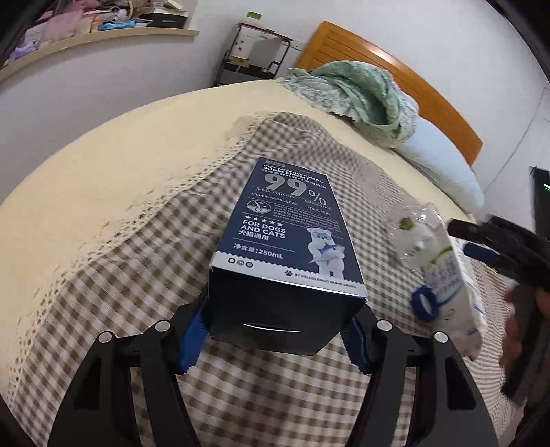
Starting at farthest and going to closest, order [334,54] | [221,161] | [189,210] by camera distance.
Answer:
[334,54] → [221,161] → [189,210]

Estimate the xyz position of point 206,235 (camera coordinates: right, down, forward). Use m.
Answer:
(-0.059, 0.004, 0.186)

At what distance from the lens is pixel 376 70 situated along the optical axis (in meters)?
0.61

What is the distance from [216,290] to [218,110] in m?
0.42

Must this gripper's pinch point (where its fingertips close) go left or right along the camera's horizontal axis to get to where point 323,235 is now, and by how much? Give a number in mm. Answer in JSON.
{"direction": "right", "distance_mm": 24}

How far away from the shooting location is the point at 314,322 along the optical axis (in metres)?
0.08

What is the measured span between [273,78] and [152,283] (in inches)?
67.73

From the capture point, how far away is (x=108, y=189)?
0.566 ft

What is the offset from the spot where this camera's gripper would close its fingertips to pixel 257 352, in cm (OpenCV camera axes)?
(-1.1, 5.6, 0.8)

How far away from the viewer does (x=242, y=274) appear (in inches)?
2.75

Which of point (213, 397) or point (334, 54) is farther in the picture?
point (334, 54)

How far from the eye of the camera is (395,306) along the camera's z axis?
8.47 inches

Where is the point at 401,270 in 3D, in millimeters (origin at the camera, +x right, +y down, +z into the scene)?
(188, 58, 262)

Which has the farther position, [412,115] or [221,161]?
[412,115]

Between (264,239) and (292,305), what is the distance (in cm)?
2.8

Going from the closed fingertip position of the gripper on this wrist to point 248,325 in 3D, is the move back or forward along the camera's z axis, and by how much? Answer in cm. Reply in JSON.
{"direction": "back", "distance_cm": 4.2}

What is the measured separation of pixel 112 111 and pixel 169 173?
96.5 centimetres

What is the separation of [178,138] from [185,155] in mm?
47

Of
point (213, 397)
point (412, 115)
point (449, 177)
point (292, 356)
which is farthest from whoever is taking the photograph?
point (449, 177)

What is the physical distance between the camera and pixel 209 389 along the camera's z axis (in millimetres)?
109

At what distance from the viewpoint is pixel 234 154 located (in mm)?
278

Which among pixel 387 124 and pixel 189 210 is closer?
pixel 189 210

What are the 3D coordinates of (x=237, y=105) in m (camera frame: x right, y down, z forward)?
(-0.085, -0.305, 0.443)

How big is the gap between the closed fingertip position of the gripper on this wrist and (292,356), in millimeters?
69

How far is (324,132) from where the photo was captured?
0.45m

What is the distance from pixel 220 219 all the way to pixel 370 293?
18.1 cm

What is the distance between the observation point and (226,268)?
0.229 ft
